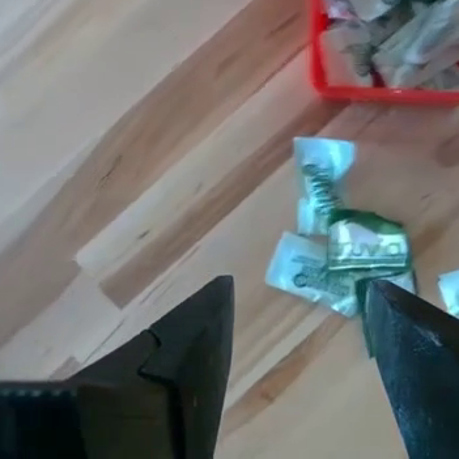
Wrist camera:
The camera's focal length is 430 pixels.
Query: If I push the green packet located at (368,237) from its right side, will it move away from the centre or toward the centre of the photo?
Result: toward the centre
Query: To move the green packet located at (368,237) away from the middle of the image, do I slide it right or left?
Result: right
